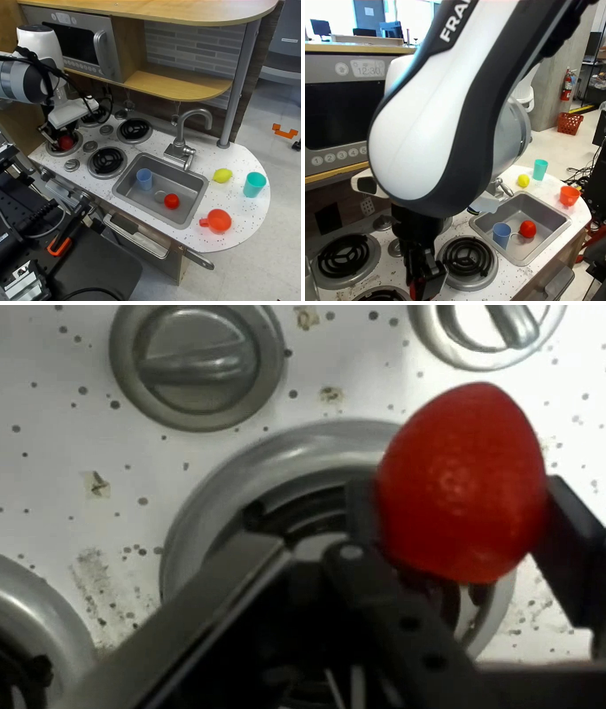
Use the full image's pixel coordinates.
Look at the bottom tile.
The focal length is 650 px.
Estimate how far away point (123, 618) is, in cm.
24.7
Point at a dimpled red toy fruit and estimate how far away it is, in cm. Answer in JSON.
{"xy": [462, 468], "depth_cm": 15.1}
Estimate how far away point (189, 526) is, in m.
0.228
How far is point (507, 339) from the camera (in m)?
0.210
